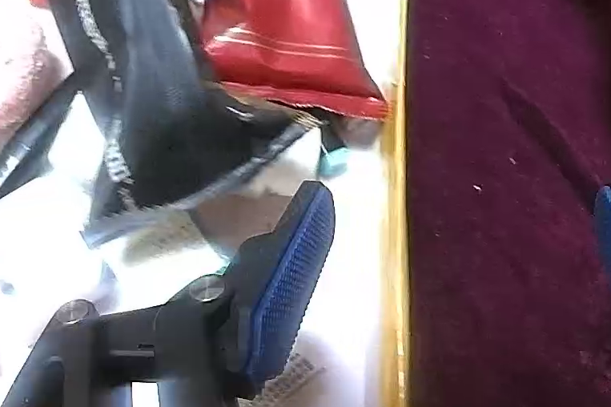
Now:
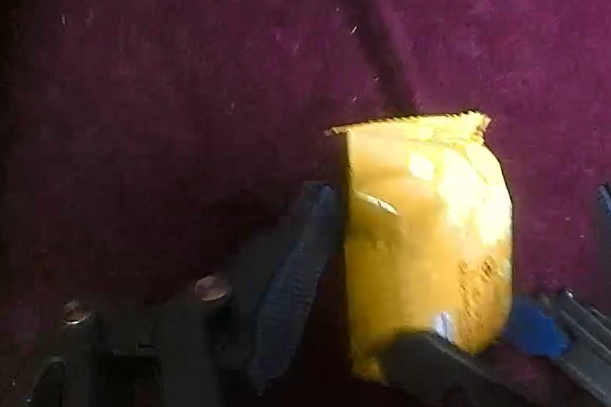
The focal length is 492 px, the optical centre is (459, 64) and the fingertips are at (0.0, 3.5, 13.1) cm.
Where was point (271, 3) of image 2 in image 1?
[546, 209]
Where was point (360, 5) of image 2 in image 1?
[594, 201]
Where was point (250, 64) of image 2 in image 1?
[546, 247]
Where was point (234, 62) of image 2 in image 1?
[538, 247]
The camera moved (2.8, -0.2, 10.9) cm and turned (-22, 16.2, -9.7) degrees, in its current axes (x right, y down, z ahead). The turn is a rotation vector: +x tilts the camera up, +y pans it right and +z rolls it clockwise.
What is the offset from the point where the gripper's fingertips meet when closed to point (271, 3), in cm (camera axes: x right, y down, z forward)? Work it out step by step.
Match in image 1: (546, 209)
Lens distortion: too large to triangulate
Depth ≈ 14.4 cm
Right of the camera ≈ -5.8 cm
Down from the camera ≈ -1.9 cm
Offset = (right, down, depth) - fingertips = (-5.8, -1.9, 14.4) - (0.0, 3.5, 13.1) = (-5.8, -5.4, 1.3) cm
Would closing now pinch that exact spot? no
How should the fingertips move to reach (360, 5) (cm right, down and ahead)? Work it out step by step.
Match in image 1: (594, 201)
Lens distortion: too large to triangulate
Depth ≈ 16.9 cm
Right of the camera = (x - centre x) * depth / focal length = (360 - 459) * 16.9 / 492 = -3.4 cm
Down from the camera = (y - centre y) * depth / focal length = (5 - 64) * 16.9 / 492 = -2.0 cm
Offset = (right, down, depth) - fingertips = (-3.4, -2.0, 16.9) - (0.0, 3.5, 13.1) = (-3.4, -5.5, 3.8) cm
Would closing now pinch that exact spot? no
